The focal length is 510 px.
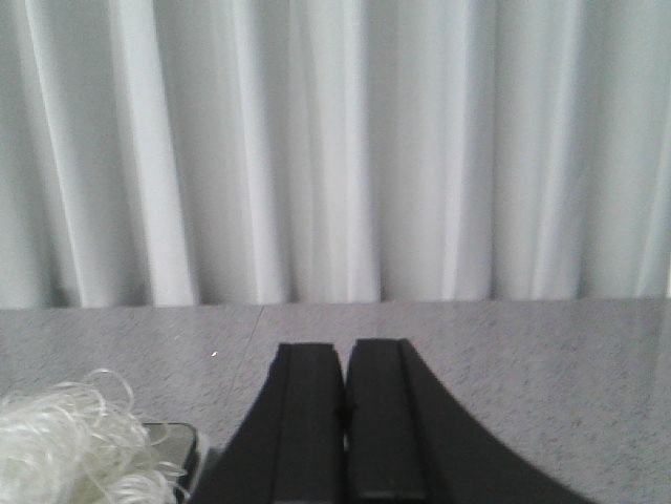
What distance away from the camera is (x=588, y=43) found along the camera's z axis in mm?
645

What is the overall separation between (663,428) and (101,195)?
712 mm

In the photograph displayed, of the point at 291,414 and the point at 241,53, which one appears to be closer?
the point at 291,414

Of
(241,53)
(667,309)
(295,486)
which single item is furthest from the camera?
(667,309)

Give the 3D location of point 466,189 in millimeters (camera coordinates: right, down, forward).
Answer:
(181, -68, 700)

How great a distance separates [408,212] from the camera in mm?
740

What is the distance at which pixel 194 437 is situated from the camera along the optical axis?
0.425m

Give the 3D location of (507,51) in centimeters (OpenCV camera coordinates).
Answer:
(22.3, -23.8, 66.1)

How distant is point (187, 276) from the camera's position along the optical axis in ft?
2.425

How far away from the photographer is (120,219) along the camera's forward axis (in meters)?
0.754

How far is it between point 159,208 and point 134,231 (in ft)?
0.281

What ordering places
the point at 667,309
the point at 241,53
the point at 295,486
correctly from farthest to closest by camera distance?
the point at 667,309 > the point at 241,53 > the point at 295,486

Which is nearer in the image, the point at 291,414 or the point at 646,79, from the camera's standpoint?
the point at 291,414

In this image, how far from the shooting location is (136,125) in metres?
0.686

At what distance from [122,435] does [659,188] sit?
697 mm

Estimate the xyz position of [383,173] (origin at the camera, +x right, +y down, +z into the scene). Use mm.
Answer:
(71, -92, 722)

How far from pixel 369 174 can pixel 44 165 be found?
1.517ft

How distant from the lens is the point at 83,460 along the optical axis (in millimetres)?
328

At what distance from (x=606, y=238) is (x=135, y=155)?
0.665m

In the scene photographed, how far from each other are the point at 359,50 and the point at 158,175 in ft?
1.014

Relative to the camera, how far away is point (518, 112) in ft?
2.247

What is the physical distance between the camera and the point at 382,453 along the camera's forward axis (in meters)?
0.078
